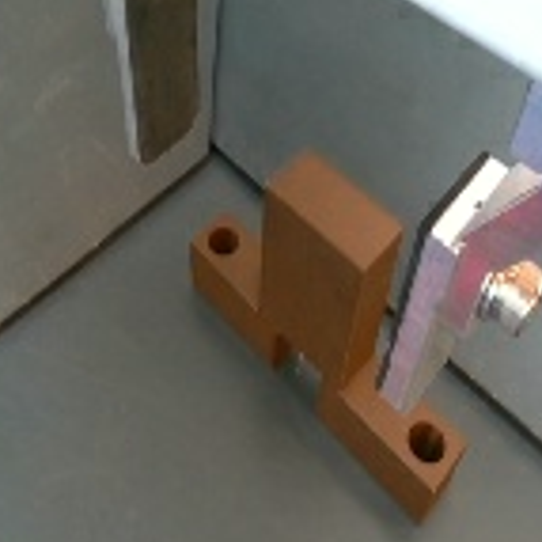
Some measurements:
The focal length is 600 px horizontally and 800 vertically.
nearer of the spot at pixel column 172, row 377 and the spot at pixel column 449, row 286	the spot at pixel column 449, row 286
estimated 3D distance, the spot at pixel column 502, row 468 to the spot at pixel column 172, row 377	19.1cm
the spot at pixel column 502, row 468 depth	32.8cm
